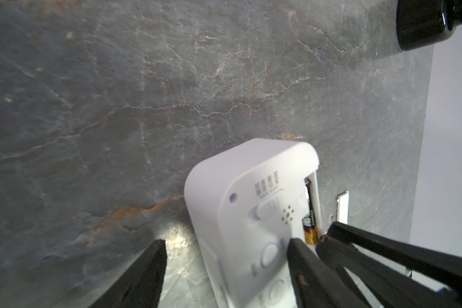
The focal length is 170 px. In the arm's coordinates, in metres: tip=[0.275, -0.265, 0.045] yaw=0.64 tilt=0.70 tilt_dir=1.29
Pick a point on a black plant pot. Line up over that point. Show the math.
Black plant pot: at (428, 18)
Spot straight below the gripper: (223, 249)
Gap right in the picture: about 0.355 m
Gap up in the picture: about 0.222 m
Picture right, in the arm's axes = (cos(yaw), sin(yaw)) = (cos(0.64), sin(0.64)) = (0.802, 0.597)
Picture up, in the arm's axes = (-sin(yaw), cos(yaw)) = (-0.597, 0.802)
Move = gap right * picture right + gap up * picture up = 0.355 * (0.802, 0.597) + 0.222 * (-0.597, 0.802) = (0.152, 0.390) m
Target = tip + move = (0.275, -0.265) + (0.152, 0.390) = (0.427, 0.125) m
Length of the move = sqrt(0.152^2 + 0.390^2) = 0.419 m
Lined up already (within 0.02 m)? 0.419 >= 0.02, so no
